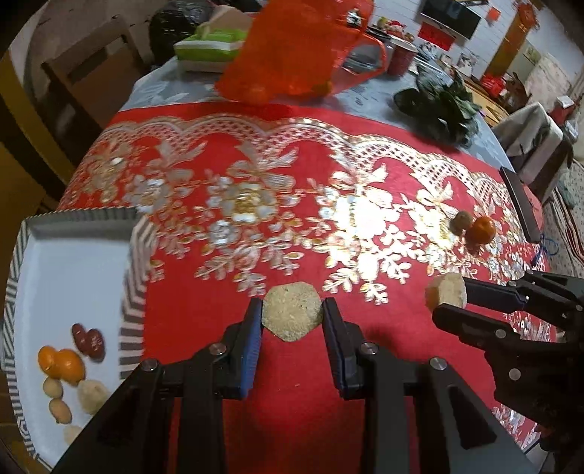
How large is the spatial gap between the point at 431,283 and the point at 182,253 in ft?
0.65

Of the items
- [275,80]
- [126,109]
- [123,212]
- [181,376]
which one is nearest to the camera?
[181,376]

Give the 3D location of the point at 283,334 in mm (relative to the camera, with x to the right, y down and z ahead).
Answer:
(-4, 47, 104)

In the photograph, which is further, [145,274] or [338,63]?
[338,63]

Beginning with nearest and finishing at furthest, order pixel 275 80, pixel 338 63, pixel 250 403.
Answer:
pixel 250 403 → pixel 338 63 → pixel 275 80

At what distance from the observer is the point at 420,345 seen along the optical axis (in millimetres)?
172

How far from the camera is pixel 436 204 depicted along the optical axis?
24.2 cm

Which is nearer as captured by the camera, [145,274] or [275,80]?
[145,274]

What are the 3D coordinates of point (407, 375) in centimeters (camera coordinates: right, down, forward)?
(4.1, 4.8, 6.3)

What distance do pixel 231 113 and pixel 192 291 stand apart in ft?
0.75

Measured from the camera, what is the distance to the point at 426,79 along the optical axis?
0.871 ft

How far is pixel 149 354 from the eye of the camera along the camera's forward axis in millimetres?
147

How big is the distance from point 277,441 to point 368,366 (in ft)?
0.45

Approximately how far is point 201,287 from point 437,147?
37.6 cm

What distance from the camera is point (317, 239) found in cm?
20.6

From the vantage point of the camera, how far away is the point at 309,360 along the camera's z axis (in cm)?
16.2

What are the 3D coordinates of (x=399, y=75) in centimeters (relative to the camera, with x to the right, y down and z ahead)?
(24.7, -37.7, 39.9)

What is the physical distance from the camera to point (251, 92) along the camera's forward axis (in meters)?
0.27

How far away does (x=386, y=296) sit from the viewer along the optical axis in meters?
0.19

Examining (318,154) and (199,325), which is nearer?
(199,325)

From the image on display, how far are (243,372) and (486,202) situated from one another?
0.39 metres

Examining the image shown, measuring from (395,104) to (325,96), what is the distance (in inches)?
5.32

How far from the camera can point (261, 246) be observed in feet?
0.65
